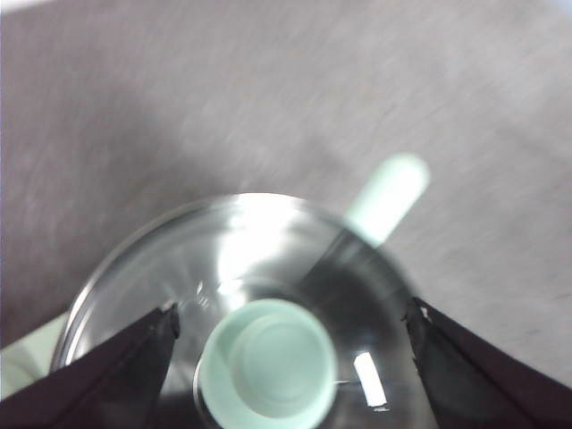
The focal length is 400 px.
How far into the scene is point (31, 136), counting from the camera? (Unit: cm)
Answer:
34.3cm
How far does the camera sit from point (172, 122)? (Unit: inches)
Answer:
14.7in
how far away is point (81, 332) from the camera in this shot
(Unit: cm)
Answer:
16.2cm
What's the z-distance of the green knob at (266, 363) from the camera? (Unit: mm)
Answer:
133mm
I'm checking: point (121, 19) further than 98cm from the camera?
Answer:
nope
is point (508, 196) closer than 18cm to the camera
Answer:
nope
